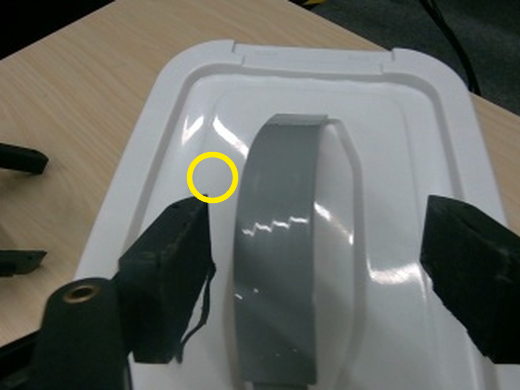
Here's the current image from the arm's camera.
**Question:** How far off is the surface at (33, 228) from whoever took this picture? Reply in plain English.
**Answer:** It's about 30.8 cm away.

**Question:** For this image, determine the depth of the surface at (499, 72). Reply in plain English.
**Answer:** It's 124.6 cm away.

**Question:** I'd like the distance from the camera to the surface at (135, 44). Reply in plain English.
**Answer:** Depth: 42.5 cm.

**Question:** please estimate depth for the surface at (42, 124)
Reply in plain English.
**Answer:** 36.8 cm, roughly.

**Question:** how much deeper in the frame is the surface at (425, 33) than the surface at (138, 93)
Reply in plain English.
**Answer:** Approximately 99.9 cm.

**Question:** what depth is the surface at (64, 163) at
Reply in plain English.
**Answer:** I'd estimate 34.1 cm.

